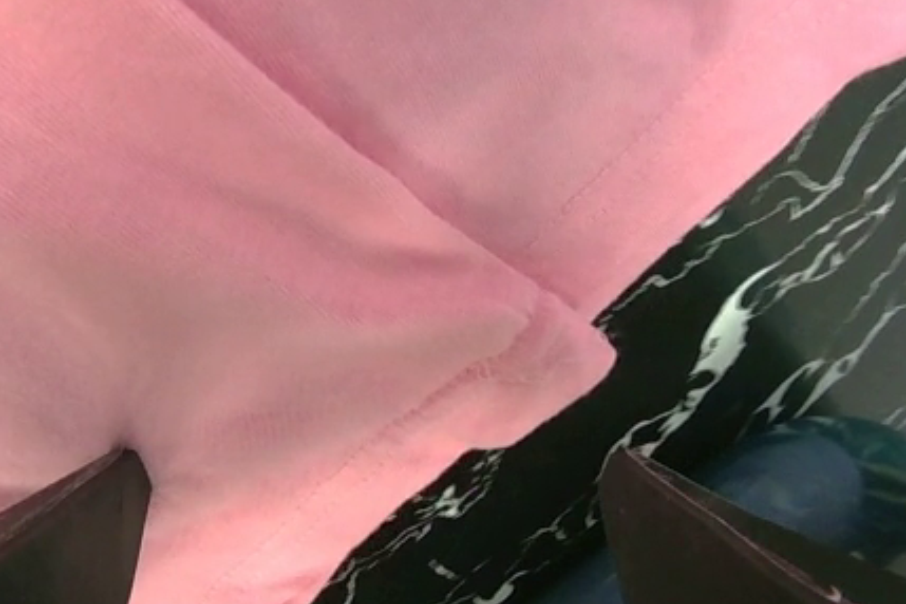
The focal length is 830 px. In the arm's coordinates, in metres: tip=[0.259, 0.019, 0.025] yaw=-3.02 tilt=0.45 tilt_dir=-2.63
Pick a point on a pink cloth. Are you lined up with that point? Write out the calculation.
Pink cloth: at (252, 163)
Where the gripper would land: (344, 436)
Offset right in the image ≈ -0.011 m
Offset up in the image ≈ 0.056 m
Image right, in the arm's axes = (cos(yaw), sin(yaw)) = (cos(-3.02), sin(-3.02)) = (-0.993, -0.121)
Image up, in the arm's axes = (-sin(yaw), cos(yaw)) = (0.121, -0.993)
Move = offset right × image right + offset up × image up = -0.011 × (-0.993, -0.121) + 0.056 × (0.121, -0.993) = (0.018, -0.054) m
Goal = tip + move = (0.259, 0.019) + (0.018, -0.054) = (0.277, -0.035) m
Length of the move = √(0.018² + (-0.054)²) = 0.057 m
Lined up (within 0.02 m)? 0.057 ≥ 0.02, so no
